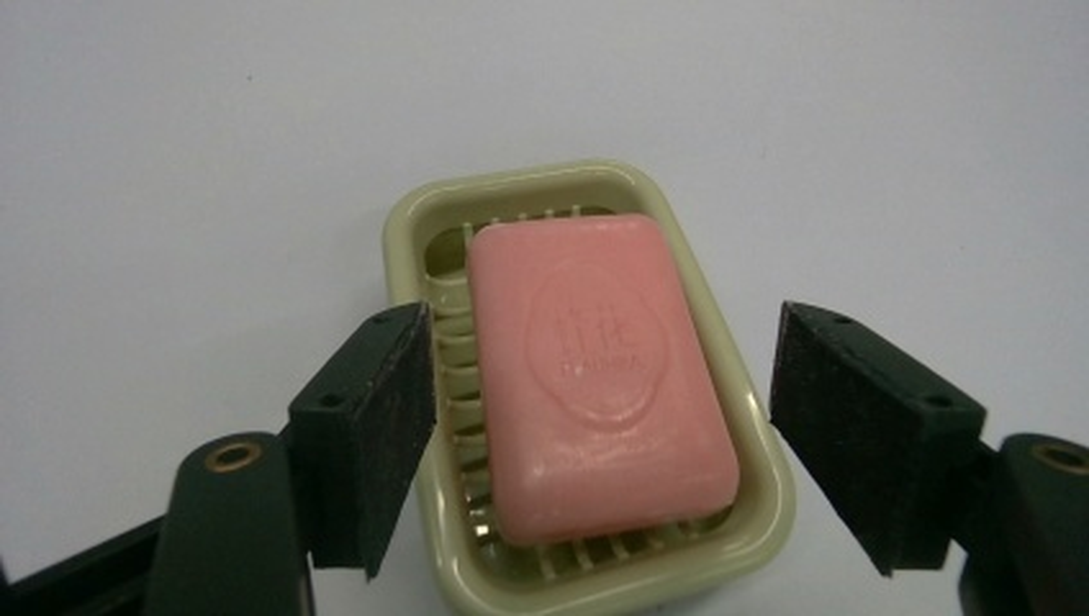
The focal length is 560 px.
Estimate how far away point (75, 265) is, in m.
0.18
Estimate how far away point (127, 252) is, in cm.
18.2
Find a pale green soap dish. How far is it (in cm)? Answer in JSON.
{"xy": [622, 571], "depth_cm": 11.8}
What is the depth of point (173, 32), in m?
0.24
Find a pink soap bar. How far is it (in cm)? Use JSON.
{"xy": [609, 447], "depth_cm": 11.5}
